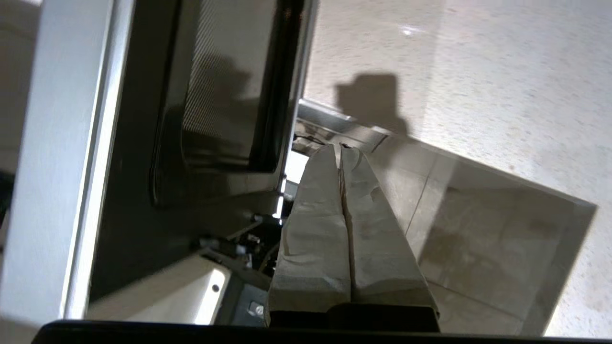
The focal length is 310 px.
The distance between the camera and the spot at <561, 176> comes out to 13.1 inches.
The distance between the camera and the spot at <592, 60> comes out to 12.8 inches.
The depth at the spot at <352, 82> is 14.2 inches.
The camera is separated from the spot at <568, 272> by 13.3 inches.
The spot at <434, 102> sits 13.7 inches from the camera.
